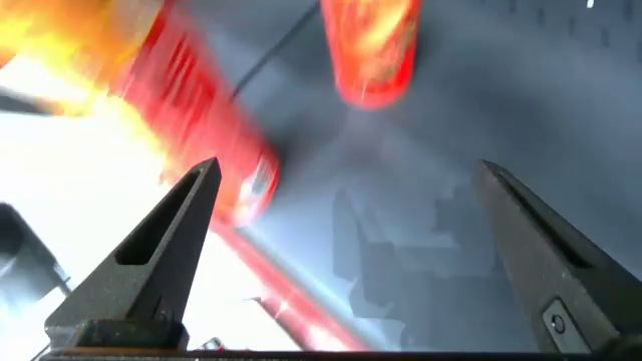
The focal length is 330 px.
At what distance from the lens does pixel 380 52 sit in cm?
23.0

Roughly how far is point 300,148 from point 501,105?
0.544 feet

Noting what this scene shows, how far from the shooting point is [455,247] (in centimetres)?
22.9

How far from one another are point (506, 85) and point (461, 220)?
124 mm

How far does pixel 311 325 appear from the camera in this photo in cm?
23.2

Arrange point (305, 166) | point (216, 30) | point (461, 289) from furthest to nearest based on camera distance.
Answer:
point (216, 30), point (305, 166), point (461, 289)

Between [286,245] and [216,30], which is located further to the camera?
[216,30]

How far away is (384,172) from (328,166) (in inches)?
1.76

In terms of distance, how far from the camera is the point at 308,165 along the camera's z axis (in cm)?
26.9

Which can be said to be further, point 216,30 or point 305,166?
point 216,30

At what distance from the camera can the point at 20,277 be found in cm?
43.7

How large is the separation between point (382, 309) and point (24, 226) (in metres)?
0.528

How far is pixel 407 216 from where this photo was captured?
242 millimetres

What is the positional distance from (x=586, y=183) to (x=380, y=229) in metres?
0.148

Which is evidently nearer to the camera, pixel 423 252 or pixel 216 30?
pixel 423 252

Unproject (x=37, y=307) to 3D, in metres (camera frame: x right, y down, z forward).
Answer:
(-0.359, 0.159, 0.417)

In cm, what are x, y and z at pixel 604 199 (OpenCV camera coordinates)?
(19.5, 1.2, 22.7)

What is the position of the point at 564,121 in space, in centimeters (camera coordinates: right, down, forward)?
(18.6, -4.6, 25.2)

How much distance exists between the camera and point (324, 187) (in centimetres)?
26.0

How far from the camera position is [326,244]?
0.796 feet

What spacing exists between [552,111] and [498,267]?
13.3cm

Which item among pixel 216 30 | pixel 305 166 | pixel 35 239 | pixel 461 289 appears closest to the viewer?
pixel 461 289

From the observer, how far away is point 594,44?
0.270m
